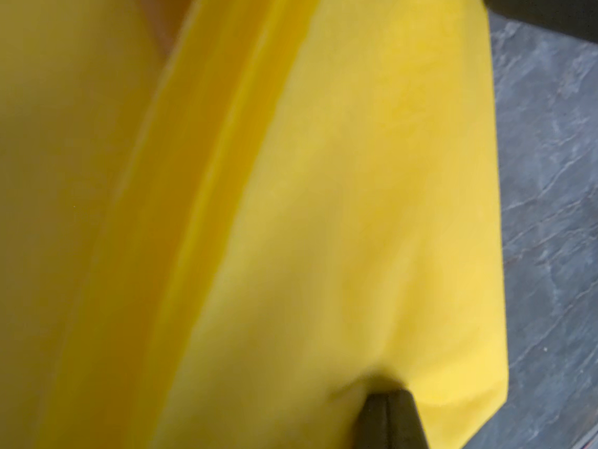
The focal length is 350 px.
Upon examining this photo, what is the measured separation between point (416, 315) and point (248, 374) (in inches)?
1.62

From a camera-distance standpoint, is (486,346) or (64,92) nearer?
(64,92)

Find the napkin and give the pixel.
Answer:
(307, 177)

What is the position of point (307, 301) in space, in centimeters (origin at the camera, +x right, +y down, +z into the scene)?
(0.3, 1.4, 7.2)

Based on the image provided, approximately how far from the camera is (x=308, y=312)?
2.88 inches

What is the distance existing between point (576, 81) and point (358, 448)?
104mm

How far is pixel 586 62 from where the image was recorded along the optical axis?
0.083 metres

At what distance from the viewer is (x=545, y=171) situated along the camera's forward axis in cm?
9.1

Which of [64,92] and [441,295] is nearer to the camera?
[64,92]

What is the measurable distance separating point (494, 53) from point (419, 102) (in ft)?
0.084

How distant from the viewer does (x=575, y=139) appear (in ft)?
0.298

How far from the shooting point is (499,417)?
0.409 feet

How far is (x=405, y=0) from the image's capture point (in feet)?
0.198

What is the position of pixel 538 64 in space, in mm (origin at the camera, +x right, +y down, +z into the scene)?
(61, -38, 78)

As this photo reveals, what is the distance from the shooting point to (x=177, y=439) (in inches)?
2.86

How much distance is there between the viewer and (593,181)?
100 millimetres

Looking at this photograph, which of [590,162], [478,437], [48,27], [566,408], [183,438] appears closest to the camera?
[48,27]
